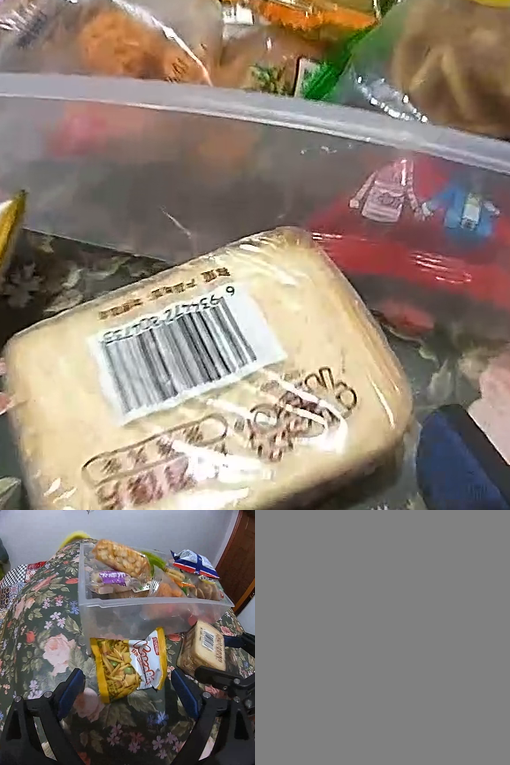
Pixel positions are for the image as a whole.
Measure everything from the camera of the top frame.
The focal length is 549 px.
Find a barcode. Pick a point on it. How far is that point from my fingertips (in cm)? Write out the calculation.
Where the fingertips would meet: at (208, 417), depth ≈ 12.9 cm
Barcode: at (188, 357), depth ≈ 9.1 cm
Ahead = object depth - fingertip depth = 9.1 - 12.9 = -3.8 cm
Right of the fingertips ≈ -0.4 cm
Down from the fingertips ≈ -2.1 cm
Straight-line distance = √(ahead² + right² + down²) = √((-3.8)² + (-0.4)² + (-2.1)²) = 4.4 cm
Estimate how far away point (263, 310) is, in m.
0.09
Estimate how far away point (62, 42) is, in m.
0.12
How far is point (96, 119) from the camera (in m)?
0.10
